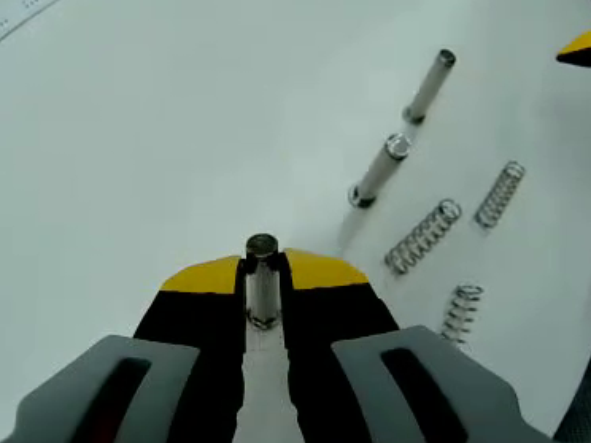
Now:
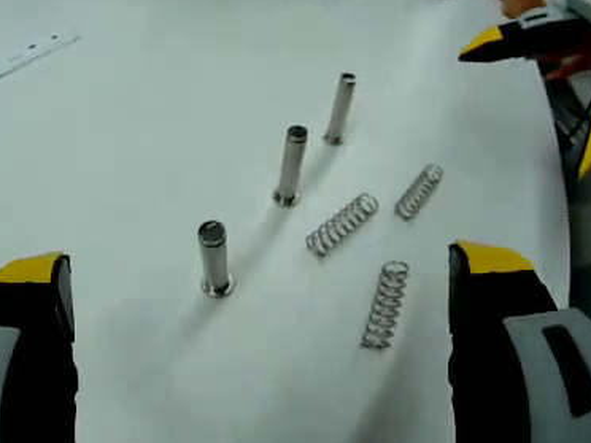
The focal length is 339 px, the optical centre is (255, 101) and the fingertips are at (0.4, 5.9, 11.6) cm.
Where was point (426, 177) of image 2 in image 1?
[508, 176]
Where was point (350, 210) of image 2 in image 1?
[432, 220]
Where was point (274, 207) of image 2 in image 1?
[349, 209]
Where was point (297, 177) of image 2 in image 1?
[382, 180]
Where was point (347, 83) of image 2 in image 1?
[443, 63]
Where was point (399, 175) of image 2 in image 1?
[478, 170]
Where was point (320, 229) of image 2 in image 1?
[400, 243]
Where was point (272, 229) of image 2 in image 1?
[347, 238]
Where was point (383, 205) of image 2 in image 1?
[464, 211]
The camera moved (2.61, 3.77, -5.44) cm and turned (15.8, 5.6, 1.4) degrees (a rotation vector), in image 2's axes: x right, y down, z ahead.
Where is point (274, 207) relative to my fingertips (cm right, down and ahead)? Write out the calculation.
Match in image 1: (349, 209)
Lens distortion: small
With the camera's turn undone = (349, 209) rotated by (-15.8, -5.6, -1.4) degrees = (328, 318)
Disparity in y = 318 - 207 = 111 px
Pixels from centre = 318 - 101 = 217 px
Depth = (focal length * move down - pixels from centre * move ahead) / disparity = (339 * 3.77 - 217 * (-5.44)) / 111 = (1278.03 - (-1180.48)) / 111 = 2458.51 / 111 = 22.1 cm
Right of the camera ≈ 1.2 cm
Down from the camera ≈ 7.2 cm
From the fingertips = (right, down, depth) - fingertips = (1.2, 7.2, 22.1) - (0.4, 5.9, 11.6) = (0.8, 1.3, 10.5) cm
Between the fingers? no
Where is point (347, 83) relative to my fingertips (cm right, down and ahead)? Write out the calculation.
Match in image 1: (443, 63)
Lens distortion: large, but it mostly cancels out here
With the camera's turn undone = (443, 63) rotated by (-15.8, -5.6, -1.4) degrees = (403, 153)
Disparity in y = 153 - 83 = 70 px
Pixels from centre = 153 - 101 = 52 px
Depth = (focal length * move down - pixels from centre * move ahead) / disparity = (339 * 3.77 - 52 * (-5.44)) / 70 = (1278.03 - (-282.88)) / 70 = 1560.91 / 70 = 22.3 cm
Right of the camera = (x - centre x) * depth / focal length = (347 - 255) * 22.3 / 339 = 6.1 cm
Down from the camera = (y - centre y) * depth / focal length = (83 - 101) * 22.3 / 339 = -1.2 cm
From the fingertips = (right, down, depth) - fingertips = (6.1, -1.2, 22.3) - (0.4, 5.9, 11.6) = (5.7, -7.1, 10.7) cm
Between the fingers? no
